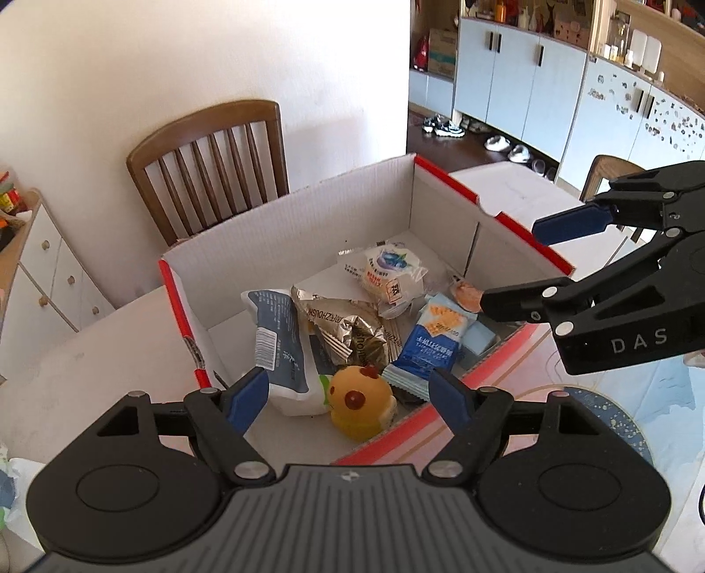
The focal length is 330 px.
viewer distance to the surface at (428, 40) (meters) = 2.02
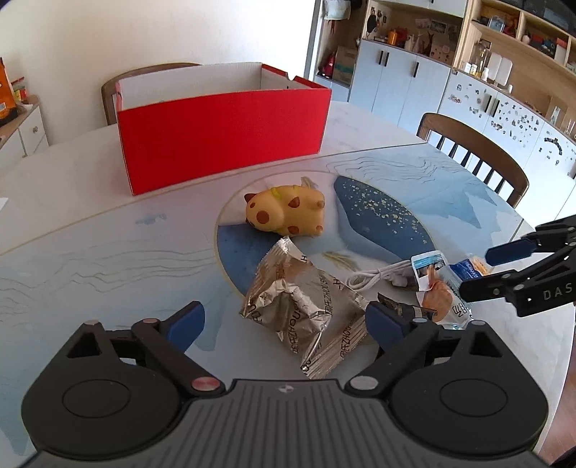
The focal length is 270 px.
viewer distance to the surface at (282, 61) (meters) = 1.13
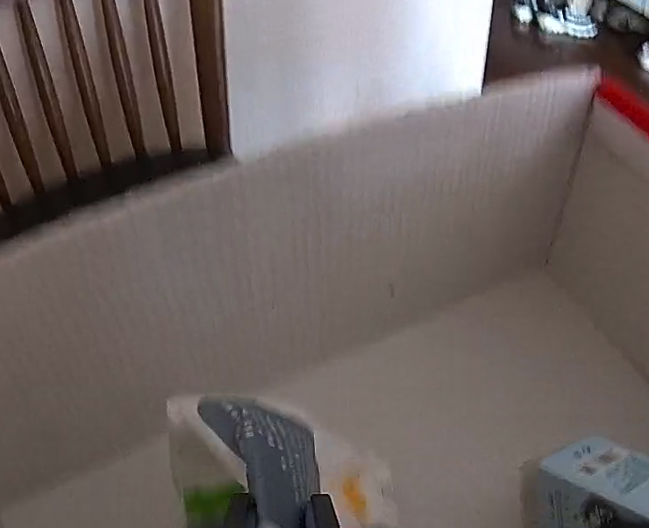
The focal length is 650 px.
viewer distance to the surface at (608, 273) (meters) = 0.28
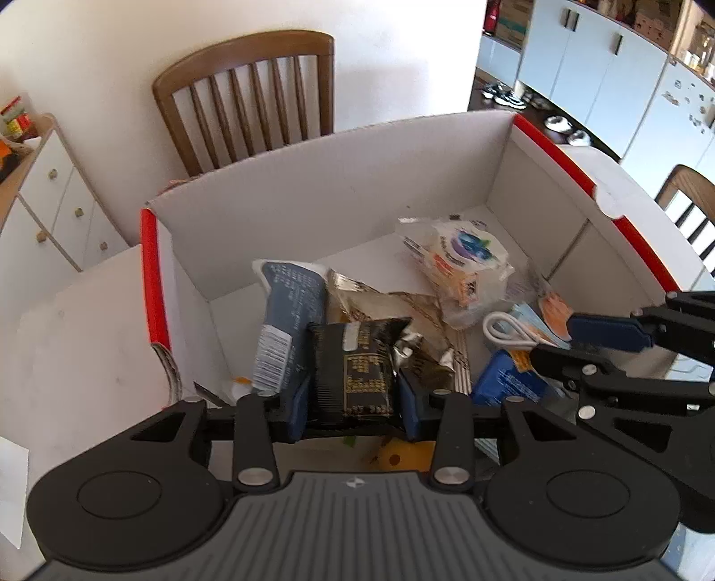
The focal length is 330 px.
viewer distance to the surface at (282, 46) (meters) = 0.63
